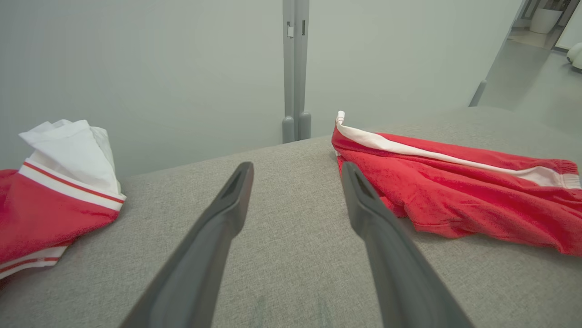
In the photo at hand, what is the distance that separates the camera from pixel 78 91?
41.1cm

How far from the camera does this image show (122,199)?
0.739 feet

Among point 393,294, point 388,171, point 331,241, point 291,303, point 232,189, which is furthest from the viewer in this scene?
point 388,171

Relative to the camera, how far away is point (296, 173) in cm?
27.7

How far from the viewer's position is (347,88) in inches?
26.85

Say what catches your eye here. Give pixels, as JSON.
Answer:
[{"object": "shorts", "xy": [454, 191]}]

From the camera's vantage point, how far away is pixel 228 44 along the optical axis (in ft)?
1.566

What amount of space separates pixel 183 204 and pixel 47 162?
5.53 inches

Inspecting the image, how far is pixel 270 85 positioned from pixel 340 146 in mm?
347

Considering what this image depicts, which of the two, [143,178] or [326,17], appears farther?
[326,17]

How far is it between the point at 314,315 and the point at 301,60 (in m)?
0.551

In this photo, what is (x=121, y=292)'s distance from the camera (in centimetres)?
16.8

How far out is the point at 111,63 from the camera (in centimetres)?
41.1

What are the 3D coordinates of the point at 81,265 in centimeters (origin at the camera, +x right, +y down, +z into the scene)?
(-18.3, 9.4, 18.3)

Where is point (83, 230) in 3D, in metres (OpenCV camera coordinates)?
(-0.191, 0.067, 0.196)

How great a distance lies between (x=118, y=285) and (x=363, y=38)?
702 mm

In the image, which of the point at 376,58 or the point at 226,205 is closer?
the point at 226,205

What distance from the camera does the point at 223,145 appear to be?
2.006 ft
